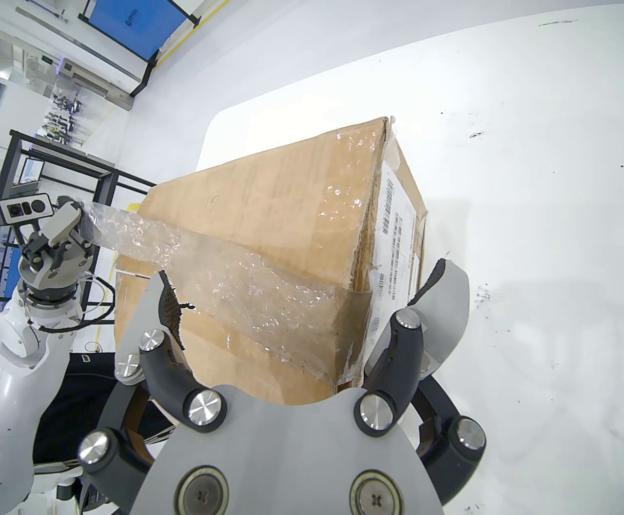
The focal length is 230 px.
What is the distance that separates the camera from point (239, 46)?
1913mm

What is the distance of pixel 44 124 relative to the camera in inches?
133.85

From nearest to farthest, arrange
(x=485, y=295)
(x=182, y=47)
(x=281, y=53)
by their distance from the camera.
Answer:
(x=485, y=295)
(x=281, y=53)
(x=182, y=47)

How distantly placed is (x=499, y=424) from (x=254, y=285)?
0.794ft

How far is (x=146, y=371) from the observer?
7.3 centimetres

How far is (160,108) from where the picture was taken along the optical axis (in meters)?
2.777

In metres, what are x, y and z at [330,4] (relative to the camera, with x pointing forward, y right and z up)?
(1.307, 0.238, 1.531)

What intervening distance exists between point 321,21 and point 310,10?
190mm

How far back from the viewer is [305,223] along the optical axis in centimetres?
14.4

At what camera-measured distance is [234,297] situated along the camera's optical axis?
0.498ft

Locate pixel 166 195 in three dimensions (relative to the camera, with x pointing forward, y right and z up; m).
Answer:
(0.279, -0.151, 0.070)

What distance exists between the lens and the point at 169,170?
7.385 feet

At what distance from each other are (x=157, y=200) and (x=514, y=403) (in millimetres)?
421

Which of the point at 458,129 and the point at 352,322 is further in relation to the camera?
the point at 458,129

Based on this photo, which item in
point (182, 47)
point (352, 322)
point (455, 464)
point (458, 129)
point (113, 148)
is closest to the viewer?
point (455, 464)

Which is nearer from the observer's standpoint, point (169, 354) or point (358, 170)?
point (169, 354)

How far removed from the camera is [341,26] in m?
1.226

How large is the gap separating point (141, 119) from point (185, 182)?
3921mm

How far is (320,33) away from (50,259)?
176.4 centimetres

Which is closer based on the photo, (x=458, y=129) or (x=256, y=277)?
(x=256, y=277)

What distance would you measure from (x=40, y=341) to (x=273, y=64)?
191.7 centimetres

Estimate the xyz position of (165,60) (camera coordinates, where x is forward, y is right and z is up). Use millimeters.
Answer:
(3077, -1741, 2676)

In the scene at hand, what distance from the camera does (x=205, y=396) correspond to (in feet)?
0.203
